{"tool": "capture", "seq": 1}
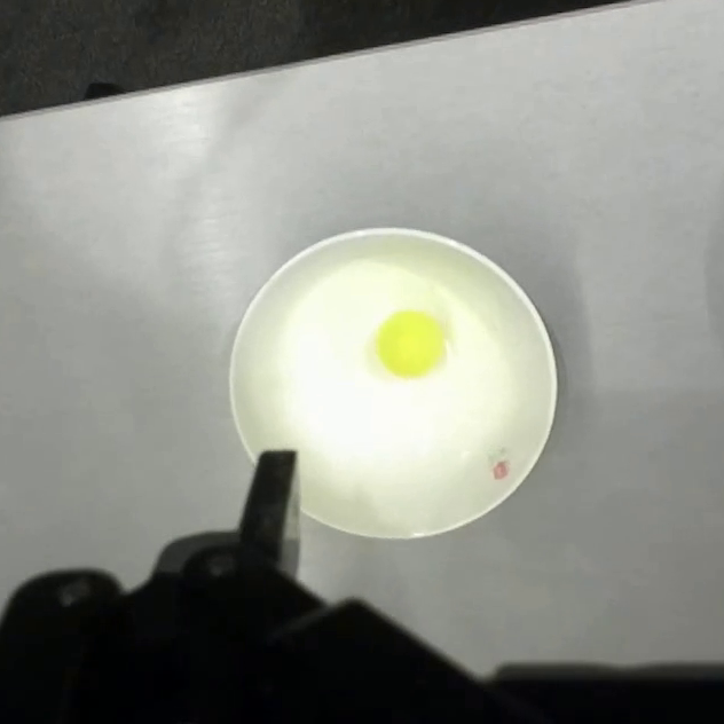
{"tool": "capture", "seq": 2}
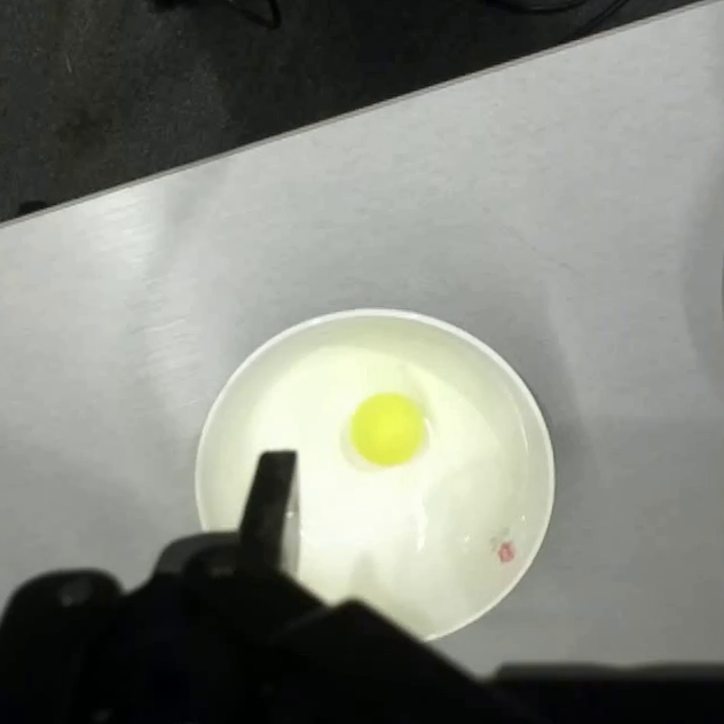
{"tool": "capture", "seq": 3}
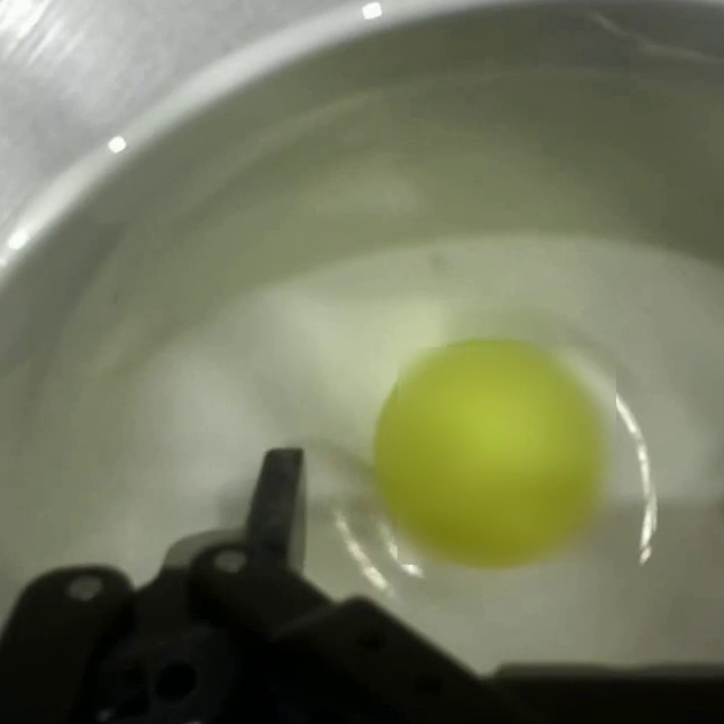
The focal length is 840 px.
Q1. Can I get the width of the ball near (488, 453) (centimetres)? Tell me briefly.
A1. Measured across, the ball near (488, 453) comes to 4.2cm.

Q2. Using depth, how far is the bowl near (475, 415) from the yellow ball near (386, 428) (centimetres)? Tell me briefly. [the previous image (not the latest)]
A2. Straight-line distance, the bowl near (475, 415) to the yellow ball near (386, 428): 5.1cm.

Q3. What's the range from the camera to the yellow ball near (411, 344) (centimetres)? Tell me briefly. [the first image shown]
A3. From the lens, the yellow ball near (411, 344) is about 48.4cm away.

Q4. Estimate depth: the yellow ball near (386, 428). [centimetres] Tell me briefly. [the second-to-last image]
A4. Along the camera's viewing axis, the yellow ball near (386, 428) is 44.5cm out.

